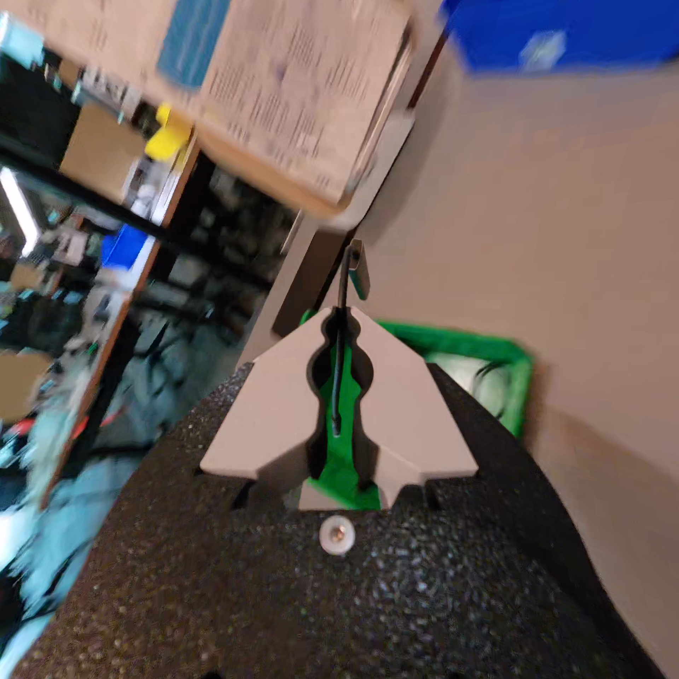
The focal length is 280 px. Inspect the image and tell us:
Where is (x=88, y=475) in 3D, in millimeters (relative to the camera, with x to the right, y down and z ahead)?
(-2749, 1486, 3122)

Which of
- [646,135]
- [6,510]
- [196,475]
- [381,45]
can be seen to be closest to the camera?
[196,475]

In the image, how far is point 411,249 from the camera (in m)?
0.467

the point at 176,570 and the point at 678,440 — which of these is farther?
the point at 678,440

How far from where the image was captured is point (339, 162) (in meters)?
0.427

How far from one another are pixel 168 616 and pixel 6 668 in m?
5.322

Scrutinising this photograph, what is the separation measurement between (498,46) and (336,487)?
25.33 inches

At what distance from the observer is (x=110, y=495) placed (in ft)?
8.454

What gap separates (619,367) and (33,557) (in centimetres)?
587.8

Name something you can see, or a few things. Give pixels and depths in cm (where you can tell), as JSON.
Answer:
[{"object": "slim grey hub", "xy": [359, 270], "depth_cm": 15.6}, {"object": "green bin", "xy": [477, 364], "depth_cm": 36.2}, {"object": "thin black cable", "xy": [337, 371]}]

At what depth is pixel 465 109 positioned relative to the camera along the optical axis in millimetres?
465

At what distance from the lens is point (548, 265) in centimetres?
34.4

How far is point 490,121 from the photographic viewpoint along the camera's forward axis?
43.4cm

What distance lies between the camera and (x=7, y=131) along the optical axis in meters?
0.980

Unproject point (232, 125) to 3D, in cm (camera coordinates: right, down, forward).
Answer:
(-14.3, -28.5, 38.0)

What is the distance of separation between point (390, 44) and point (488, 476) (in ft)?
1.926

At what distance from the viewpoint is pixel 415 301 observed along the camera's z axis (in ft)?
1.449

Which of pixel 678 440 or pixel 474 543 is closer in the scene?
pixel 474 543
